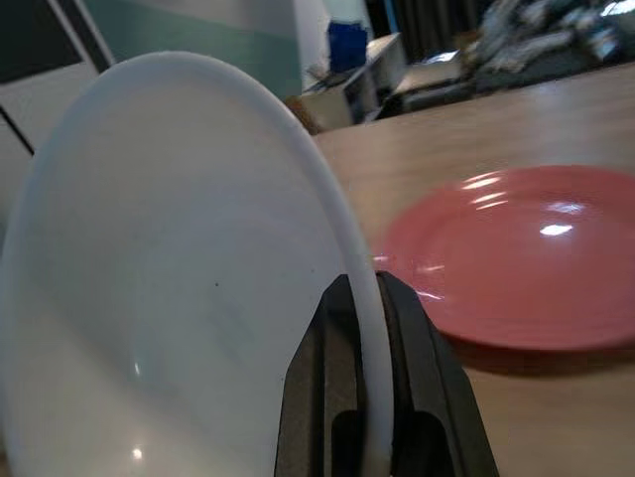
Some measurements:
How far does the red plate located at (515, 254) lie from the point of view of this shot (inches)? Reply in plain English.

The red plate located at (515, 254) appears at a camera distance of 10.7 inches.

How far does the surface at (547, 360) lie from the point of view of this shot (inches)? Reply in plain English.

The surface at (547, 360) appears at a camera distance of 8.0 inches.

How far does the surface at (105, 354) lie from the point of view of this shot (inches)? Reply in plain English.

The surface at (105, 354) appears at a camera distance of 6.1 inches.

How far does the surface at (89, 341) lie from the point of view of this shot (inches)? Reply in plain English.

The surface at (89, 341) appears at a camera distance of 6.1 inches.

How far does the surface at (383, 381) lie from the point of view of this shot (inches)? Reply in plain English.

The surface at (383, 381) appears at a camera distance of 2.7 inches.

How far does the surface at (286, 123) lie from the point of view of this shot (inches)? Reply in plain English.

The surface at (286, 123) appears at a camera distance of 3.0 inches.

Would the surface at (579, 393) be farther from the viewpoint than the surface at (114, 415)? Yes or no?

Yes

